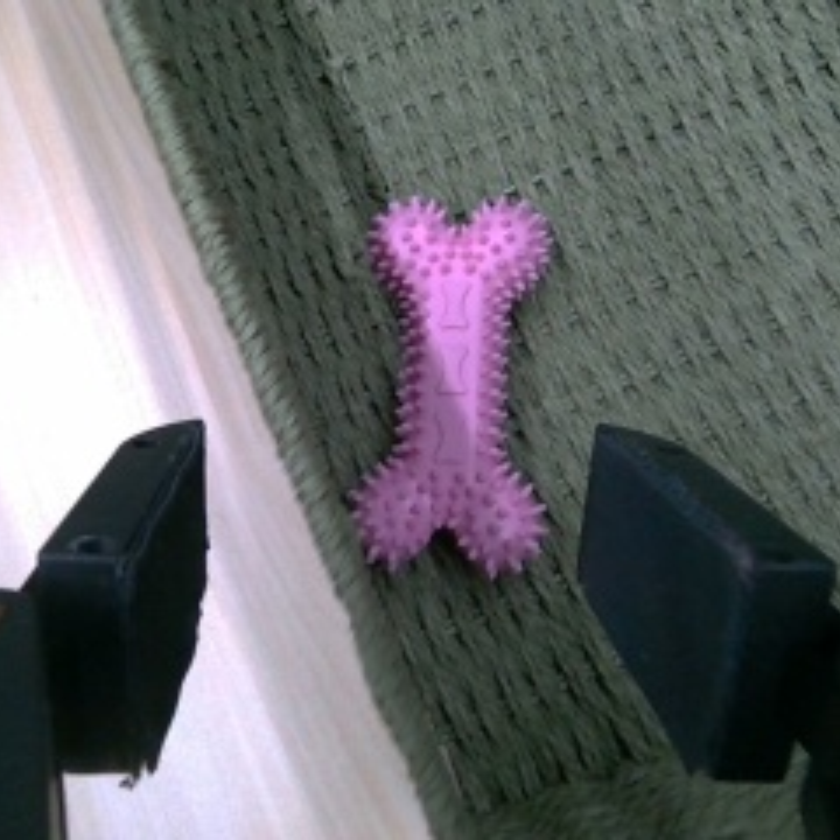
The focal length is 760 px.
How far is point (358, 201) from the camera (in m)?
0.27
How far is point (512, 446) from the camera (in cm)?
25.1
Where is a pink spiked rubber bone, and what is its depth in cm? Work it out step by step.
Location: (453, 271)
Endpoints: (449, 526), (453, 225)
Span in pixels = sqrt((453 - 449)**2 + (526 - 225)**2) = 301 px
Actual span ~ 9.3 cm
Distance from the camera = focal length * actual span / span in pixels = 760 * 9.3 / 301 = 23.5 cm
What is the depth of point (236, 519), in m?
0.26
